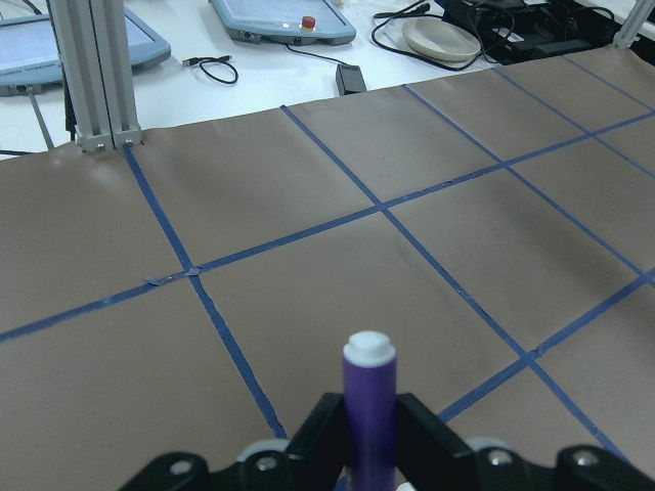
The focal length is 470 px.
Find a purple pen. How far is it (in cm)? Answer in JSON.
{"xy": [369, 352], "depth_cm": 13.5}
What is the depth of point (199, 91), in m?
0.811
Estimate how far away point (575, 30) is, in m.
1.181
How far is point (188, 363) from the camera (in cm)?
39.9
